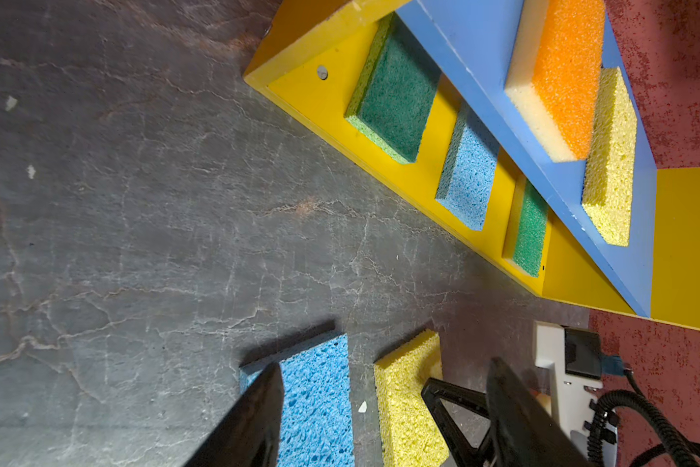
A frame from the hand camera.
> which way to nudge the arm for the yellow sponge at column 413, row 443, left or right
Looks like right.
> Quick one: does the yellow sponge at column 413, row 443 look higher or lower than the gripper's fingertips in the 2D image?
In the 2D image, the yellow sponge at column 413, row 443 appears lower than the gripper's fingertips.
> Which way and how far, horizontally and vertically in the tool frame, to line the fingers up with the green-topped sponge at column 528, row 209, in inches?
Move the gripper 7.7 inches to the right and 5.3 inches down.
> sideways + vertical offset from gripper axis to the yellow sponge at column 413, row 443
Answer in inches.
In the gripper's own frame, pointing the fingers straight at the yellow sponge at column 413, row 443 calls for a shift of 1.1 inches to the right and 9.5 inches down.
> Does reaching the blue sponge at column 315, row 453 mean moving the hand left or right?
From what I can see, left.
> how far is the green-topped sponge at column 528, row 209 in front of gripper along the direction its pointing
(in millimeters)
The green-topped sponge at column 528, row 209: 321 millimeters.
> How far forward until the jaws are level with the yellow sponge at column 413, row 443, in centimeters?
Estimated 11.2 centimeters.
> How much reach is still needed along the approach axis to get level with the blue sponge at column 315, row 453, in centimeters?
Around 7.2 centimeters to go.
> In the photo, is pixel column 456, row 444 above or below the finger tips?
In the photo, pixel column 456, row 444 is below the finger tips.
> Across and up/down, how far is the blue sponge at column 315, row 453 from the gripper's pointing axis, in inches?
To line the gripper up with the blue sponge at column 315, row 453 in its own frame, it should move 1.9 inches to the left and 6.9 inches down.
